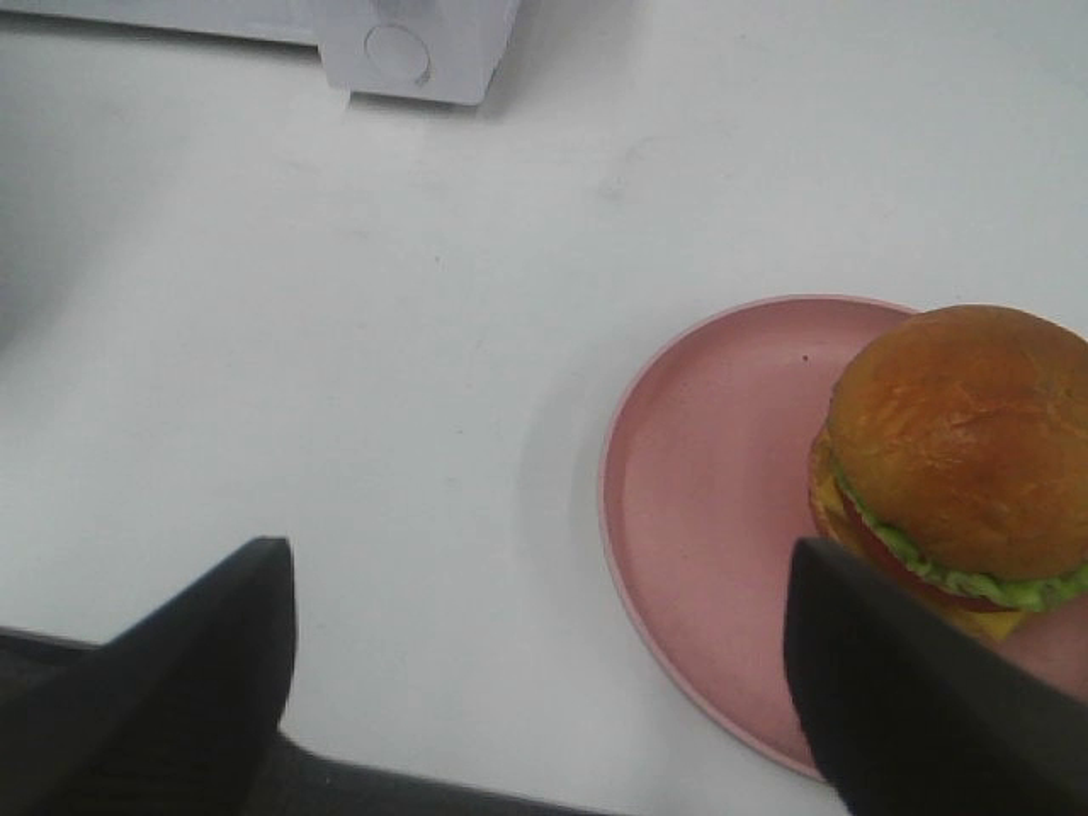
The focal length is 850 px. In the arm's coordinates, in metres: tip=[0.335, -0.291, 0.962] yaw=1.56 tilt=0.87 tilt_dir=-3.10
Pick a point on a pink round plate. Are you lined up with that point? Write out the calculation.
Pink round plate: pixel (704, 480)
Going straight down, the gripper lands at: (572, 751)
Error right in the image ~ 0.061 m
Error up in the image ~ 0.108 m
Image right, in the arm's axes = (cos(yaw), sin(yaw)) = (cos(1.56), sin(1.56)) = (0.011, 1.000)
Image up, in the arm's axes = (-sin(yaw), cos(yaw)) = (-1.000, 0.011)
Move = error right * image right + error up * image up = 0.061 * (0.011, 1.000) + 0.108 * (-1.000, 0.011) = (-0.107, 0.062) m
Target = tip + move = (0.335, -0.291) + (-0.107, 0.062) = (0.228, -0.229) m
Distance to move = sqrt((-0.107)**2 + 0.062**2) = 0.124 m
Lined up (within 0.02 m)? 0.124 >= 0.02, so no
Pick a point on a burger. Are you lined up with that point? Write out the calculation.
Burger: pixel (949, 454)
Going straight down, the gripper lands at: (572, 751)
Error right in the image ~ 0.127 m
Error up in the image ~ 0.079 m
Image right, in the arm's axes = (cos(yaw), sin(yaw)) = (cos(1.56), sin(1.56)) = (0.011, 1.000)
Image up, in the arm's axes = (-sin(yaw), cos(yaw)) = (-1.000, 0.011)
Move = error right * image right + error up * image up = 0.127 * (0.011, 1.000) + 0.079 * (-1.000, 0.011) = (-0.078, 0.128) m
Target = tip + move = (0.335, -0.291) + (-0.078, 0.128) = (0.257, -0.163) m
Distance to move = sqrt((-0.078)**2 + 0.128**2) = 0.150 m
Lined up (within 0.02 m)? 0.150 >= 0.02, so no
